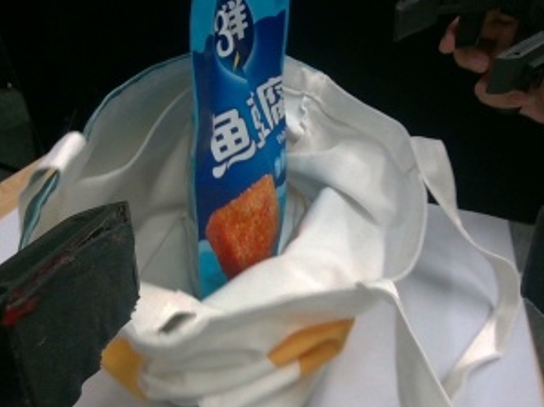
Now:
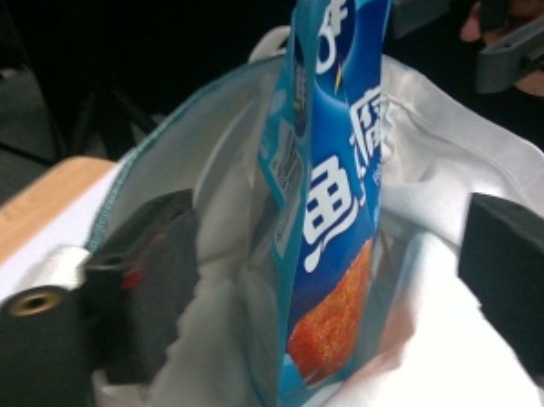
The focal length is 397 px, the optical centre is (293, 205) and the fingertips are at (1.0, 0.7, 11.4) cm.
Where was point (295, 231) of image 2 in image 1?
[202, 145]
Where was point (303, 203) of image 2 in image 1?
[208, 132]
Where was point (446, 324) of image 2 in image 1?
[323, 236]
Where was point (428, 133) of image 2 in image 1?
[333, 119]
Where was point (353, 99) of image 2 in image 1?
[260, 82]
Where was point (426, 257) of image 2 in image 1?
[322, 201]
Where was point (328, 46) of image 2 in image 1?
[227, 41]
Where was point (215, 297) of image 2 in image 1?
[170, 239]
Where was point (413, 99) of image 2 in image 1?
[320, 92]
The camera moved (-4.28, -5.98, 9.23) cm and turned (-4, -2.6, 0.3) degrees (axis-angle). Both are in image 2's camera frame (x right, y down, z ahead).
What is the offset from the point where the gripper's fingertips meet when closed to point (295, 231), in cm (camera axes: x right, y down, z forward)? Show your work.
Same point in image 1: (202, 145)
Lens distortion: small
Corrected for the turn = (202, 145) rotated by (4, 2.6, -0.3) degrees = (219, 117)
Parallax in y = 117 - 231 = -114 px
Pixels from centre = 117 - 205 = -88 px
Depth = (focal length × move down - pixels from centre × move ahead) / parallax = (397 × (-5.98) - (-88) × 9.23) / (-114) = (-2374.06 - (-812.24)) / (-114) = -1561.82 / (-114) = 13.7 cm
Right of the camera = (x - centre x) × depth / focal length = (295 - 293) × 13.7 / 397 = 0.1 cm
Down from the camera = (y - centre y) × depth / focal length = (231 - 205) × 13.7 / 397 = 0.9 cm
Offset = (right, down, depth) - fingertips = (0.1, 0.9, 13.7) - (1.0, 0.7, 11.4) = (-0.9, 0.2, 2.3) cm
If I closed now, would that point be between the fingertips? no
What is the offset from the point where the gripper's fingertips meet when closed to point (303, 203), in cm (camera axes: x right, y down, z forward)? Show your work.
Same point in image 1: (208, 132)
Lens distortion: small
Corrected for the turn = (208, 132) rotated by (4, 2.6, -0.3) degrees = (225, 104)
Parallax in y = 104 - 203 = -99 px
Pixels from centre = 104 - 205 = -101 px
Depth = (focal length × move down - pixels from centre × move ahead) / parallax = (397 × (-5.98) - (-101) × 9.23) / (-99) = (-2374.06 - (-932.23)) / (-99) = -1441.83 / (-99) = 14.6 cm
Right of the camera = (x - centre x) × depth / focal length = (303 - 293) × 14.6 / 397 = 0.4 cm
Down from the camera = (y - centre y) × depth / focal length = (203 - 205) × 14.6 / 397 = -0.1 cm
Offset = (right, down, depth) - fingertips = (0.4, -0.1, 14.6) - (1.0, 0.7, 11.4) = (-0.6, -0.8, 3.2) cm
If I closed now, would that point be between the fingertips? no
